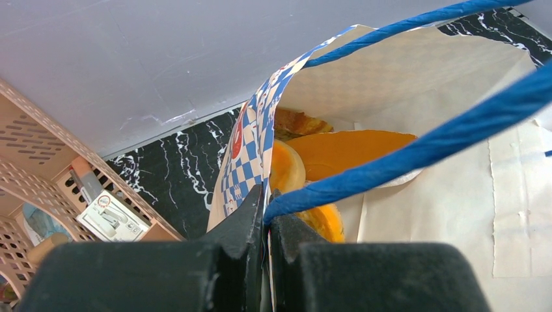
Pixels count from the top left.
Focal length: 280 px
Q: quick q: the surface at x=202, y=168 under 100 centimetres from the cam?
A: yes
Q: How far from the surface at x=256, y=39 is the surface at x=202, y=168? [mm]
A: 238 millimetres
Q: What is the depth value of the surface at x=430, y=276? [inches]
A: 1.2 inches
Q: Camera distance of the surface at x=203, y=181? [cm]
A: 47.4 centimetres
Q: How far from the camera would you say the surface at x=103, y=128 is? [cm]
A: 49.0 centimetres
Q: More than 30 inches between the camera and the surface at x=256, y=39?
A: no
